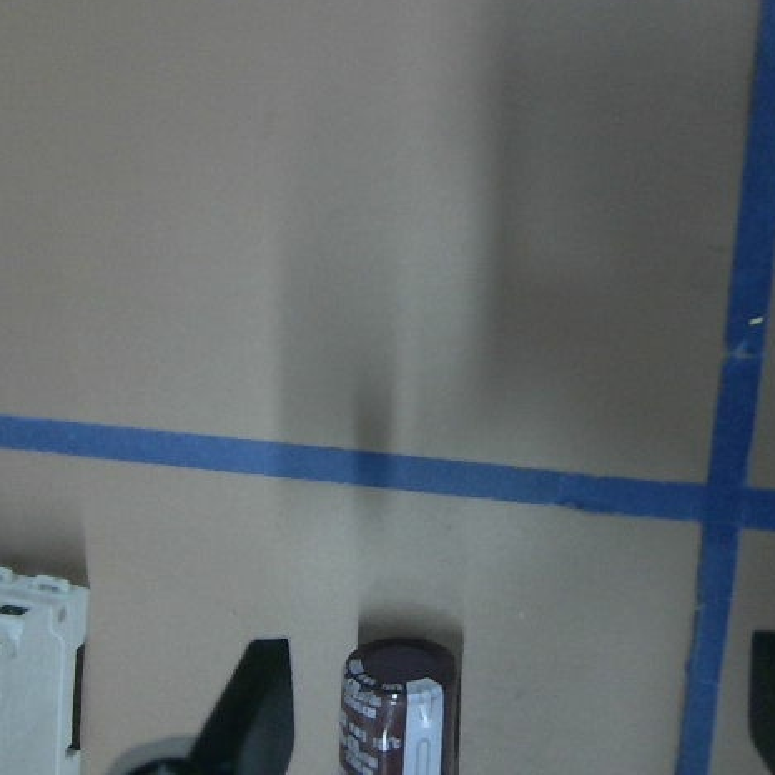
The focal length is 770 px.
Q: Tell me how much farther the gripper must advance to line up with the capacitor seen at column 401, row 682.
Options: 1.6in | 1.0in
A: 1.0in
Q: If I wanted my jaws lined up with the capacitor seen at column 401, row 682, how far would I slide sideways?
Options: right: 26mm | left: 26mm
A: left: 26mm
